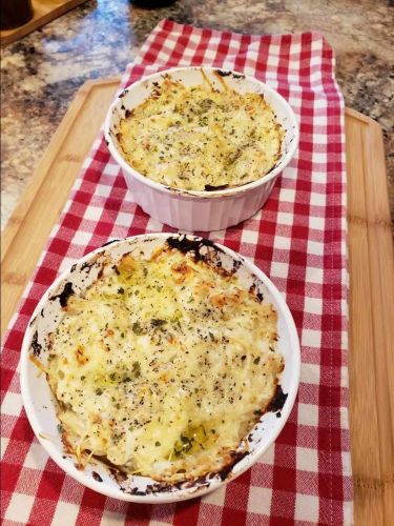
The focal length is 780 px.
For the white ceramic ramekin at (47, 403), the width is 16 cm.
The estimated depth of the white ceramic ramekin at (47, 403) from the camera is 45 cm.
